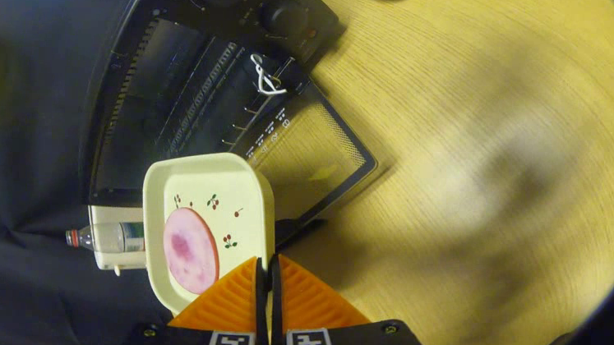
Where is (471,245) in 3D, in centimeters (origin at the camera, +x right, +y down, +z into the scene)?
(12.4, 6.3, 16.3)

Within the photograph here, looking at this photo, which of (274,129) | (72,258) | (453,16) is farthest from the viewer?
(72,258)

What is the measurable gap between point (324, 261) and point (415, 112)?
17.3cm

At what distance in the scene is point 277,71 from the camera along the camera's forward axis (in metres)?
0.234

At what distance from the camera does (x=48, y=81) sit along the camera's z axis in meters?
0.350

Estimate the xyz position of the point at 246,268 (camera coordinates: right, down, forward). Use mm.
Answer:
(-29, 57, 127)

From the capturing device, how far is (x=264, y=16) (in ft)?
0.566

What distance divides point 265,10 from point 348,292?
0.287m

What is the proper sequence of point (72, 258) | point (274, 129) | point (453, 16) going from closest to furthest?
1. point (453, 16)
2. point (274, 129)
3. point (72, 258)

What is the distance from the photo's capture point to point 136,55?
15.1cm

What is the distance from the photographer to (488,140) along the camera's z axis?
0.159 m

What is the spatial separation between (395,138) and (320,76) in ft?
0.353

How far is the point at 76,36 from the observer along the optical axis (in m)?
0.330

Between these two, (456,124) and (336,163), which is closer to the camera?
(456,124)

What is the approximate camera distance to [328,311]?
0.304ft

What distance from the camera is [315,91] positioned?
0.726 ft

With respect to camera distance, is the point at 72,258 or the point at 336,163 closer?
the point at 336,163

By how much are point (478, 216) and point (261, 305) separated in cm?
16.0

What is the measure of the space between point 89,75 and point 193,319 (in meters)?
0.646

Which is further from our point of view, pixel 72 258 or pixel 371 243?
pixel 72 258

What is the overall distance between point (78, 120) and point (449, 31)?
0.758 metres

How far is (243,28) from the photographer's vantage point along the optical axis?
177 mm

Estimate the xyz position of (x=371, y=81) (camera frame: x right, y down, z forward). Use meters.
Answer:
(0.060, -0.090, 0.218)
